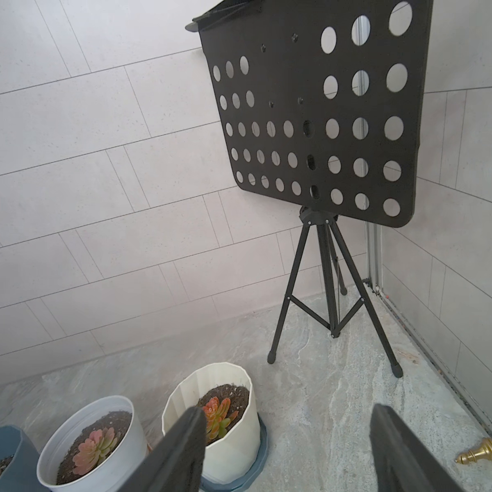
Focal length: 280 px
How far to the side of the end effector does the music stand near (321, 139) lie? 1.7 in to the right
Looking through the gripper camera, what's the vertical distance between the gripper's aim line and the music stand near (321, 139)? 2.3 in up
If we only count the gripper's forward direction, how far is the music stand near (321, 139) from the fingertips? 13.7 in
